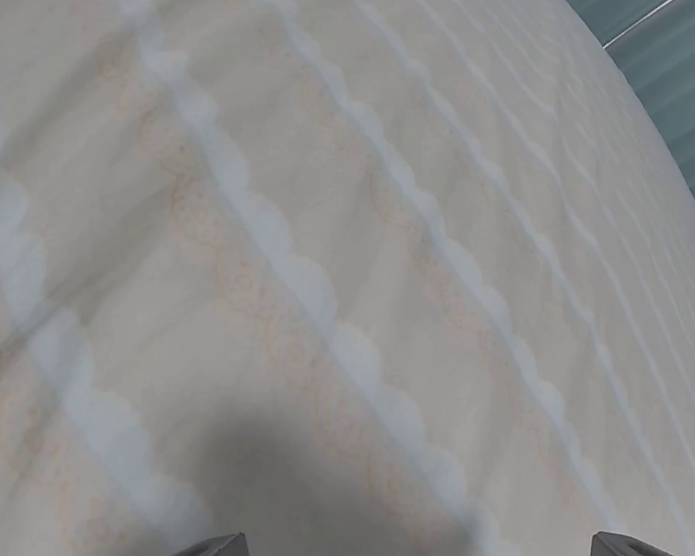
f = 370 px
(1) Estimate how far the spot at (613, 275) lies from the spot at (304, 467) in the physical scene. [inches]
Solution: It's about 11.2 in.
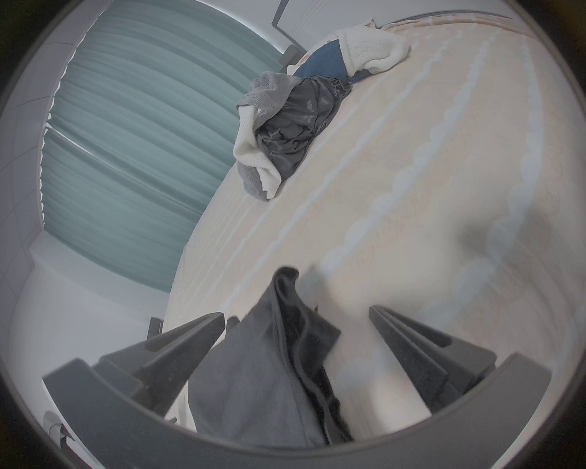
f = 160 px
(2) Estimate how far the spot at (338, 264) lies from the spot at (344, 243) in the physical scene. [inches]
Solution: It's about 0.7 in.
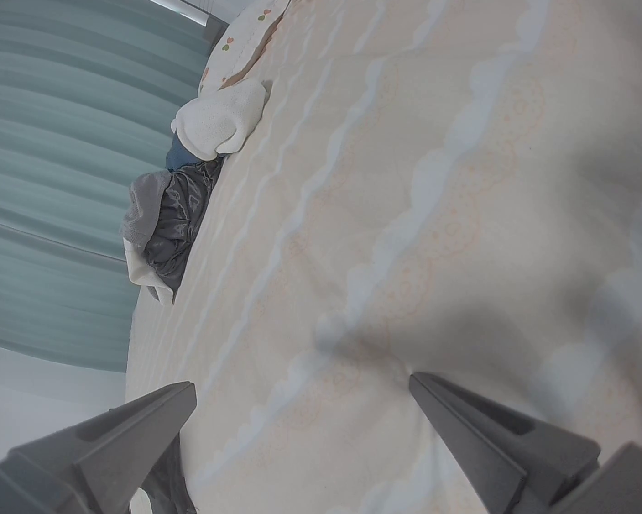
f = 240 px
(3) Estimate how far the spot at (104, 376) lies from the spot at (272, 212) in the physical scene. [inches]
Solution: It's about 122.6 in.
